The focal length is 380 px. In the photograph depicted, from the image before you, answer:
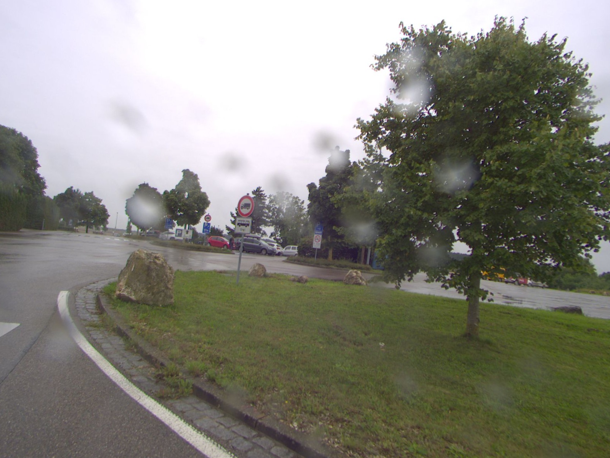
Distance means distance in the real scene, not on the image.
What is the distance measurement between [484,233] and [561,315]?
6205 mm

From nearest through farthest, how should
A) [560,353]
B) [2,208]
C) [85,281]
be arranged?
1. [560,353]
2. [85,281]
3. [2,208]

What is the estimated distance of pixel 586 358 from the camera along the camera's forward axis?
6866 mm

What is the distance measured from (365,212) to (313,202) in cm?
1876

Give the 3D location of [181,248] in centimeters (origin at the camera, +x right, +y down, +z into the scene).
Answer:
(-1009, 155, 3030)

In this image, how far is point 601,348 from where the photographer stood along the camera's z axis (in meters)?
7.52

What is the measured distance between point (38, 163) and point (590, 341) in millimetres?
56992

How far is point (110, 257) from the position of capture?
565 inches

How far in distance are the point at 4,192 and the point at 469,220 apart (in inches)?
1176

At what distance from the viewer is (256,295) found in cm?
928

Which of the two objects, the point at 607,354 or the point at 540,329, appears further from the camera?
the point at 540,329

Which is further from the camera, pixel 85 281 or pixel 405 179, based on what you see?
pixel 85 281

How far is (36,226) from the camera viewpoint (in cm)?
3267

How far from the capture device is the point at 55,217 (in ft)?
133

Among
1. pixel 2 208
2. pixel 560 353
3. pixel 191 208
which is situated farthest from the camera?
pixel 191 208

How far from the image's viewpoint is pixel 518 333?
788 centimetres

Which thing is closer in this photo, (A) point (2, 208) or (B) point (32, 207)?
(A) point (2, 208)

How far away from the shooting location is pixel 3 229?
985 inches

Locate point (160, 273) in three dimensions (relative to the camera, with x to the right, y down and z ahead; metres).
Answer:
(-2.51, 0.74, 6.43)

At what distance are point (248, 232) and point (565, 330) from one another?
7866 mm

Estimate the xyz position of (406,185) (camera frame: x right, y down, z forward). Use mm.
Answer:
(1641, -676, 6151)

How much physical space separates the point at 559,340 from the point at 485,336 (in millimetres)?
1866

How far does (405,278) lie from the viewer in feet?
20.1
